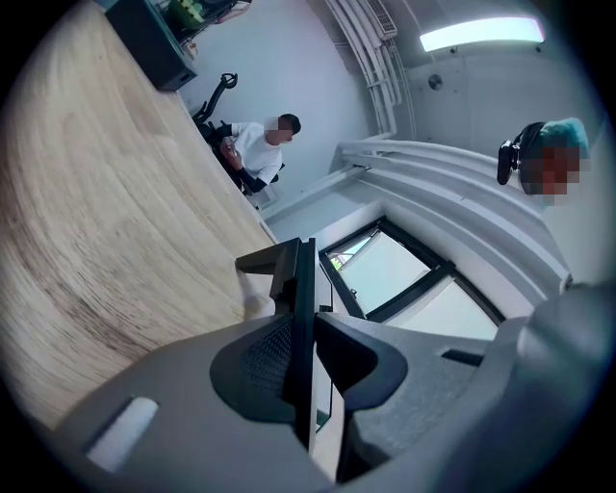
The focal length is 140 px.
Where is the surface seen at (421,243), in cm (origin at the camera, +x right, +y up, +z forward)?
(104.7, 1.7, 114.0)

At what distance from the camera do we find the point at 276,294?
0.115m

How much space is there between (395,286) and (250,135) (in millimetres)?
1781

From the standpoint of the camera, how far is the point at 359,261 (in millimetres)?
1622

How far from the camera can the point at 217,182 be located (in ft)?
0.751

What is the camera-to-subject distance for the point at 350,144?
1697 millimetres

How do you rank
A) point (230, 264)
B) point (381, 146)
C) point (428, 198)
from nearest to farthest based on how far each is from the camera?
point (230, 264) → point (428, 198) → point (381, 146)

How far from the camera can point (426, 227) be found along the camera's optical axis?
3.298 feet

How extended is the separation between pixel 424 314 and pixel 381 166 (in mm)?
1481

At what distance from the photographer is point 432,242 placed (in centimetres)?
100.7

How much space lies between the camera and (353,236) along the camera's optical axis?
5.175ft

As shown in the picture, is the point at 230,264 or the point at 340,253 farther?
the point at 340,253

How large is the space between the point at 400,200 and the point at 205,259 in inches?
63.41

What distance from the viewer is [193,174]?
0.160 metres

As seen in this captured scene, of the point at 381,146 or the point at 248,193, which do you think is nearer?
the point at 248,193

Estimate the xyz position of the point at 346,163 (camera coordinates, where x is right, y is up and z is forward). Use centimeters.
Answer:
(63.6, 130.3, 209.8)

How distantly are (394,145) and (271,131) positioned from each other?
108.2 cm
